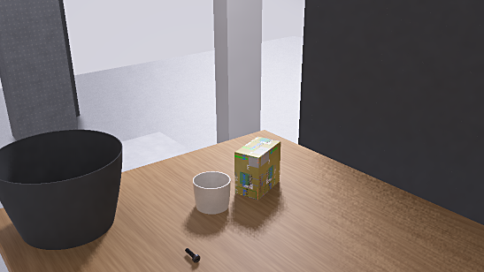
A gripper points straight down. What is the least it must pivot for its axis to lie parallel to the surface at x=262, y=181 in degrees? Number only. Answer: 0
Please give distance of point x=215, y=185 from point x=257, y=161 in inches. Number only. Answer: 3.4
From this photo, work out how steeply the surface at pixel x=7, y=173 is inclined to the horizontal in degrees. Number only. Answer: 79
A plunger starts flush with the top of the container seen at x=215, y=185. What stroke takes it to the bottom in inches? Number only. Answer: 1.6
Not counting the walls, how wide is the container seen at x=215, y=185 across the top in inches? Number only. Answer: 2.3
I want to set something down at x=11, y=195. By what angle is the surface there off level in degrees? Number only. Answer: 81
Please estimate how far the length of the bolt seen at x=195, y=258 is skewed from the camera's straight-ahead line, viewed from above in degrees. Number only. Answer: 37
